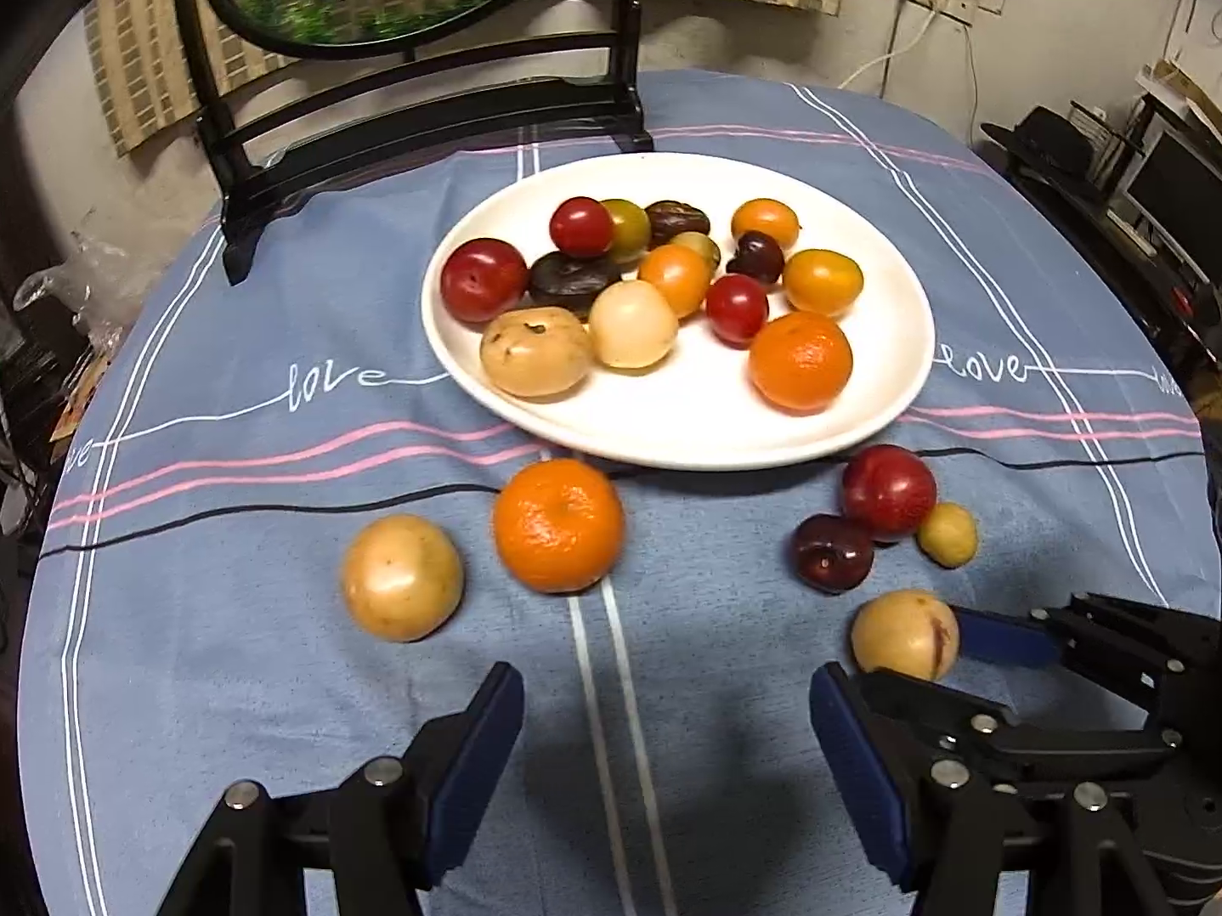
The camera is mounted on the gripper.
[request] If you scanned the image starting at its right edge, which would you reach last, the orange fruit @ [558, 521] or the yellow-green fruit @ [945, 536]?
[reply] the orange fruit
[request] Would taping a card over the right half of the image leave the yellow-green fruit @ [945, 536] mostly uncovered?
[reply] no
